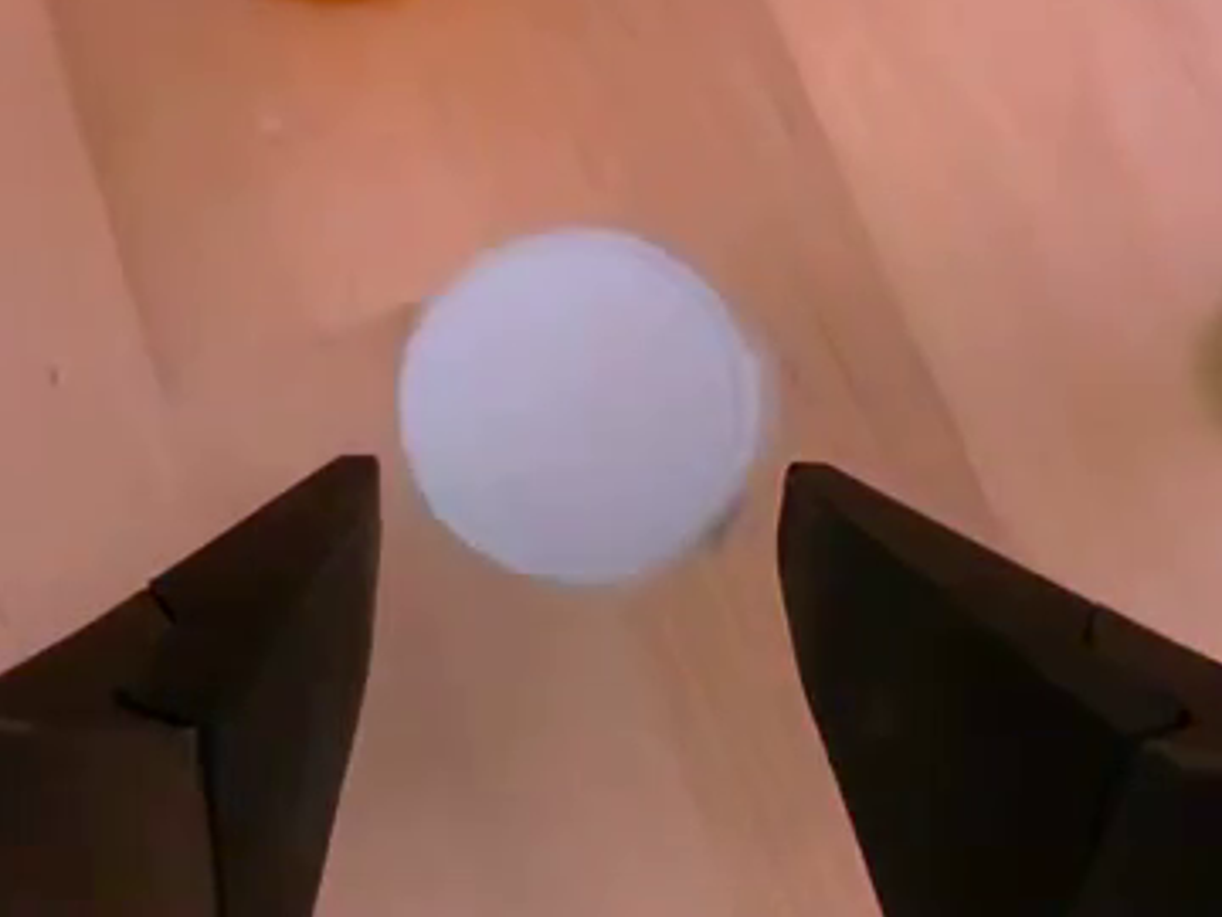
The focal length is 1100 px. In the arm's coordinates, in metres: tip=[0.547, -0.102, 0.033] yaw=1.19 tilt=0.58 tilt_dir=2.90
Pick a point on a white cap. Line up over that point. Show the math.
White cap: at (585, 405)
Where the gripper would land: (586, 518)
Error right in the picture ≈ 0.001 m
Error up in the picture ≈ 0.007 m
Picture right, in the arm's axes = (cos(yaw), sin(yaw)) = (cos(1.19), sin(1.19)) = (0.372, 0.928)
Picture up, in the arm's axes = (-sin(yaw), cos(yaw)) = (-0.928, 0.372)
Move = error right × picture right + error up × picture up = 0.001 × (0.372, 0.928) + 0.007 × (-0.928, 0.372) = (-0.006, 0.004) m
New position = tip + move = (0.547, -0.102) + (-0.006, 0.004) = (0.541, -0.098) m
Distance to move = √((-0.006)² + 0.004²) = 0.007 m
Lined up to begin with (within 0.02 m)? 0.007 < 0.02, so yes
